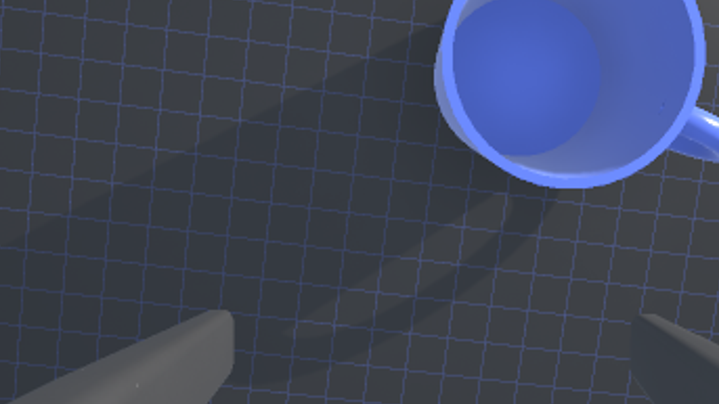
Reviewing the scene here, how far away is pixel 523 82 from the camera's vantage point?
0.245 metres

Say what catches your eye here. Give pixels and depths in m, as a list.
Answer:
- mug (577,59): 0.241 m

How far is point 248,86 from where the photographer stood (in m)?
0.262

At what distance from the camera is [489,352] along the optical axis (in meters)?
0.268

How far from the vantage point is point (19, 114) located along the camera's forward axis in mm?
274

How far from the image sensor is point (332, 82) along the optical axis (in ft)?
0.846
